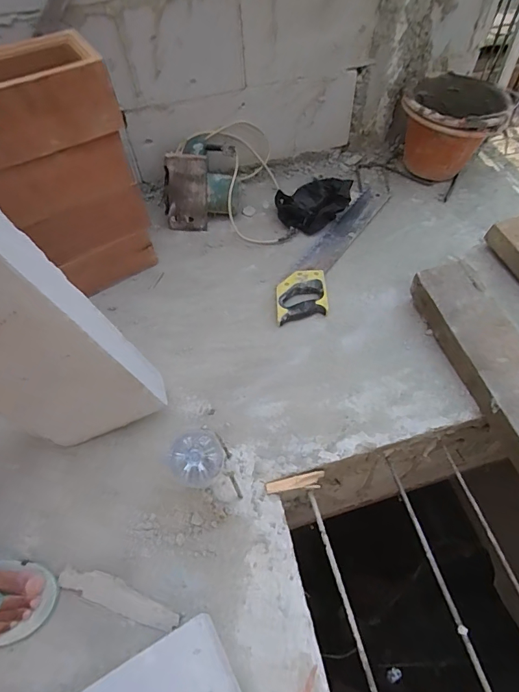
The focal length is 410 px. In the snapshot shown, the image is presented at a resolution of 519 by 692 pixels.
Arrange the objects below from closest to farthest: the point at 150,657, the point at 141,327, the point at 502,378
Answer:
the point at 150,657 → the point at 502,378 → the point at 141,327

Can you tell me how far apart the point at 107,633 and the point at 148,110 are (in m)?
1.05

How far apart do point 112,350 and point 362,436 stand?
447mm

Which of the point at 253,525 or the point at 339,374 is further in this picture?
the point at 339,374

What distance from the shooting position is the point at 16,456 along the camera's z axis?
0.75 metres

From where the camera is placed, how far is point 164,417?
75.9cm

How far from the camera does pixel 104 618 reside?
598mm

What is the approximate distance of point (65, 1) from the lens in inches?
31.25

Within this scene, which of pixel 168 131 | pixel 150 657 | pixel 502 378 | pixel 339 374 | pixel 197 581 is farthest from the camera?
pixel 168 131

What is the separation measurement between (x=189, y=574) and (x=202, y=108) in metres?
1.00

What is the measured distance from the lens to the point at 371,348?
841mm

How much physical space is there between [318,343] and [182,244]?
0.47 metres

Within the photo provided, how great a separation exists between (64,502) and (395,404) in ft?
2.02

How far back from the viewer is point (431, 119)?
0.96m

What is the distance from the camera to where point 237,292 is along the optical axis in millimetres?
986

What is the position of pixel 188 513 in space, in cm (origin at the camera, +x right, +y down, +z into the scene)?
(-11.6, 27.4, 67.0)

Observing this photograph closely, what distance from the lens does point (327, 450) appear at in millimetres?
719

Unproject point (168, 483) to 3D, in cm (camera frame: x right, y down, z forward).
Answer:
(-15.6, 23.6, 70.1)

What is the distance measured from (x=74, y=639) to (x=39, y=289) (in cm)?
50.0

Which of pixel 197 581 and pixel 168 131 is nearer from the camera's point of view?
pixel 197 581

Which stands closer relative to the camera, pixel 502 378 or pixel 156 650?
pixel 156 650

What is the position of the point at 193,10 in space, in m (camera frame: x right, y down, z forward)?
(-0.140, -0.715, 0.873)

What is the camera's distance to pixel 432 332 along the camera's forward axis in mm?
825
